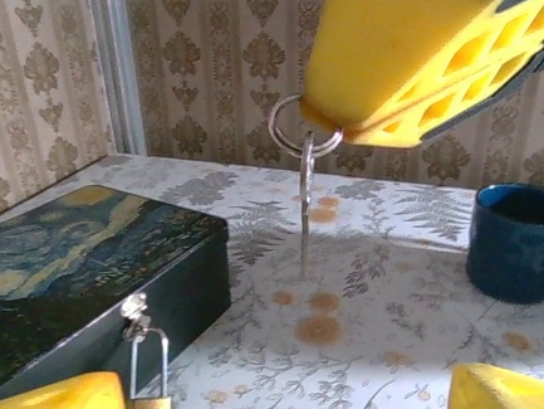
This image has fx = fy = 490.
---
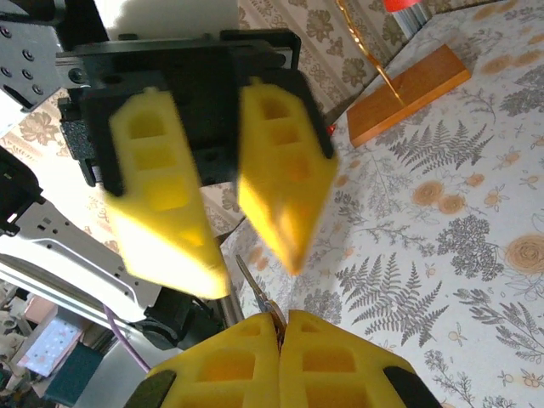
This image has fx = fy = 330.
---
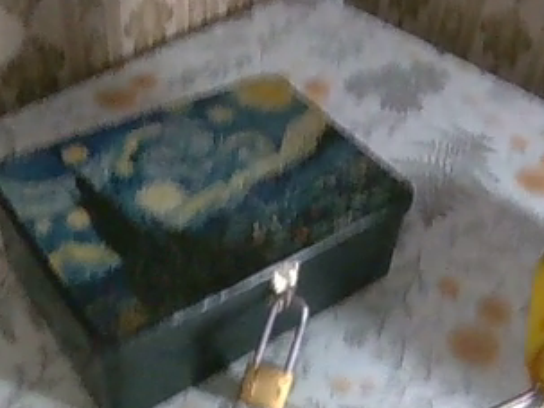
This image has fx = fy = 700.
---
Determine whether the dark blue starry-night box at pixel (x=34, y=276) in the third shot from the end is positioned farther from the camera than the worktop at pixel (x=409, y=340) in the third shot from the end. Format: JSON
{"answer": false}

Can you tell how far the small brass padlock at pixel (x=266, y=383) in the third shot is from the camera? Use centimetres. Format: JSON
{"answer_cm": 44.3}

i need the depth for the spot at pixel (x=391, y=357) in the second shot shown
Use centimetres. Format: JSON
{"answer_cm": 6.7}

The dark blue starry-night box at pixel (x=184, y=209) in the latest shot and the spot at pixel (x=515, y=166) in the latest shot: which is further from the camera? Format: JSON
{"answer": "spot at pixel (x=515, y=166) in the latest shot"}

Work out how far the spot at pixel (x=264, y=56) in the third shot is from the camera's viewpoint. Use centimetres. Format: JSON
{"answer_cm": 76.9}

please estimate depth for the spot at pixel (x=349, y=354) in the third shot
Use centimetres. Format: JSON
{"answer_cm": 48.9}

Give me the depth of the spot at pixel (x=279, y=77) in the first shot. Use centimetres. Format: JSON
{"answer_cm": 75.8}

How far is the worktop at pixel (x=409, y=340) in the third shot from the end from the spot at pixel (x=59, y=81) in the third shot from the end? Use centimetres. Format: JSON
{"answer_cm": 62.0}

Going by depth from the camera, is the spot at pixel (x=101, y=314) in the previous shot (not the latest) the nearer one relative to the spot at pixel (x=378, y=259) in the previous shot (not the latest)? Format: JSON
{"answer": false}

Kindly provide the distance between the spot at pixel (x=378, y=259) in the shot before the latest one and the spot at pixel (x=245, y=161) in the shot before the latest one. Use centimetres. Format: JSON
{"answer_cm": 34.0}

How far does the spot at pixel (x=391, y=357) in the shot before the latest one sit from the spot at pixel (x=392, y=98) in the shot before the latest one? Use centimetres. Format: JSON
{"answer_cm": 60.7}

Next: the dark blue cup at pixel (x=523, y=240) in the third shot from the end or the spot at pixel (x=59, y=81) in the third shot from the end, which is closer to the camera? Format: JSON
{"answer": "dark blue cup at pixel (x=523, y=240) in the third shot from the end"}

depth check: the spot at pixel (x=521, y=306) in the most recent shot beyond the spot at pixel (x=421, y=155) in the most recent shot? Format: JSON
{"answer": false}

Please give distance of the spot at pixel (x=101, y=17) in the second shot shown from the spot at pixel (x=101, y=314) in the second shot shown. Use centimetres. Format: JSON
{"answer_cm": 71.8}

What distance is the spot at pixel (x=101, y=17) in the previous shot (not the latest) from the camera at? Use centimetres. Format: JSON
{"answer_cm": 12.1}

